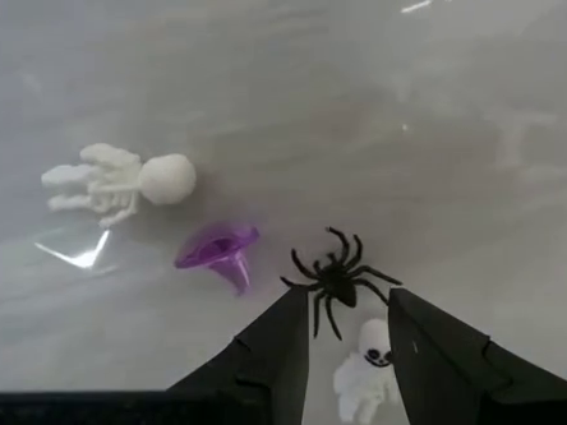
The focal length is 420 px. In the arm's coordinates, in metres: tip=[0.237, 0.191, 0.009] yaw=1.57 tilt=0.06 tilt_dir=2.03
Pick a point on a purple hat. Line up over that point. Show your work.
Purple hat: pixel (220, 249)
Where the gripper would land: (344, 282)
Error right in the image ~ -0.036 m
Error up in the image ~ 0.012 m
Image right, in the arm's axes = (cos(yaw), sin(yaw)) = (cos(1.57), sin(1.57)) = (0.001, 1.000)
Image up, in the arm's axes = (-sin(yaw), cos(yaw)) = (-1.000, 0.001)
Move = error right * image right + error up * image up = -0.036 * (0.001, 1.000) + 0.012 * (-1.000, 0.001) = (-0.012, -0.036) m
Goal = tip + move = (0.237, 0.191) + (-0.012, -0.036) = (0.225, 0.155) m
Distance to move = sqrt((-0.012)**2 + (-0.036)**2) = 0.038 m
Already lined up (within 0.02 m)? 0.038 >= 0.02, so no
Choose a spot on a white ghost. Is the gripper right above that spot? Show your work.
White ghost: pixel (364, 375)
Where the gripper would land: (344, 282)
Error right in the image ~ 0.006 m
Error up in the image ~ -0.028 m
Image right, in the arm's axes = (cos(yaw), sin(yaw)) = (cos(1.57), sin(1.57)) = (0.001, 1.000)
Image up, in the arm's axes = (-sin(yaw), cos(yaw)) = (-1.000, 0.001)
Move = error right * image right + error up * image up = 0.006 * (0.001, 1.000) + (-0.028) * (-1.000, 0.001) = (0.028, 0.006) m
Goal = tip + move = (0.237, 0.191) + (0.028, 0.006) = (0.265, 0.197) m
Distance to move = sqrt(0.028**2 + 0.006**2) = 0.029 m
Lined up (within 0.02 m)? 0.029 >= 0.02, so no
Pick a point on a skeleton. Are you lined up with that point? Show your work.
Skeleton: pixel (118, 181)
Where the gripper would land: (344, 282)
Error right in the image ~ -0.059 m
Error up in the image ~ 0.032 m
Image right, in the arm's axes = (cos(yaw), sin(yaw)) = (cos(1.57), sin(1.57)) = (0.001, 1.000)
Image up, in the arm's axes = (-sin(yaw), cos(yaw)) = (-1.000, 0.001)
Move = error right * image right + error up * image up = -0.059 * (0.001, 1.000) + 0.032 * (-1.000, 0.001) = (-0.032, -0.059) m
Goal = tip + move = (0.237, 0.191) + (-0.032, -0.059) = (0.205, 0.132) m
Distance to move = sqrt((-0.032)**2 + (-0.059)**2) = 0.067 m
Lined up (within 0.02 m)? 0.067 >= 0.02, so no
